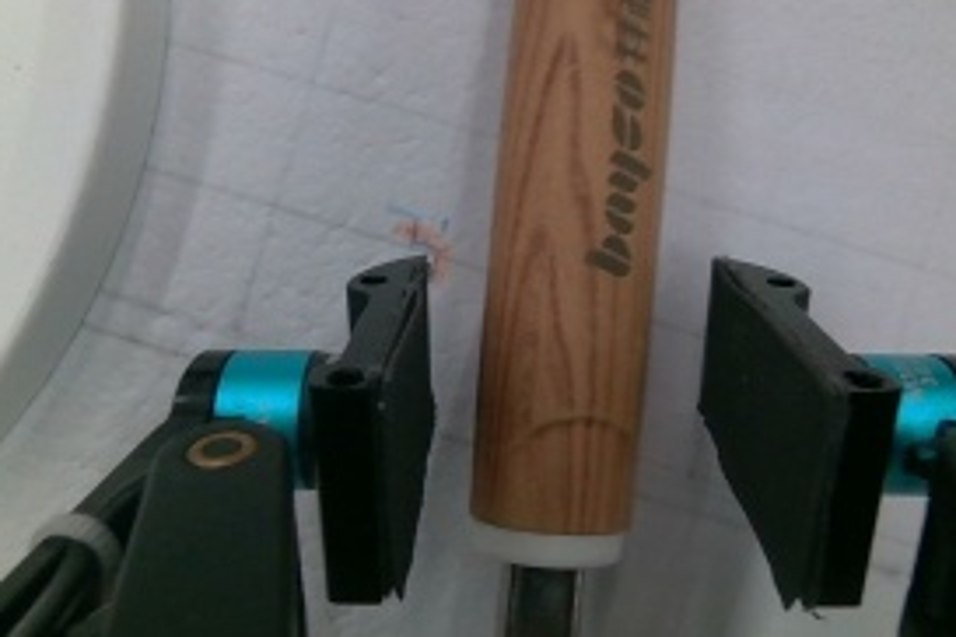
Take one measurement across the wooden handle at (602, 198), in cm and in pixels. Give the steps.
Actual size ≈ 2.0 cm
Endpoints: (500, 189), (660, 204)
Apparent size = √((660 - 500)² + (204 - 189)²) = 161 px
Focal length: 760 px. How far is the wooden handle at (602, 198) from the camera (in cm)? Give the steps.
Distance = focal length × actual size / apparent size = 760 × 2.0 / 161 = 9.4 cm
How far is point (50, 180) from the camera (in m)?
0.107
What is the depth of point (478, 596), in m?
0.114
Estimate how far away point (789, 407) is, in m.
0.074
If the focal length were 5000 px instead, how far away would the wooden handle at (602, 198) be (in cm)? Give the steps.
Distance = focal length × actual size / apparent size = 5000 × 2.0 / 161 = 62.1 cm
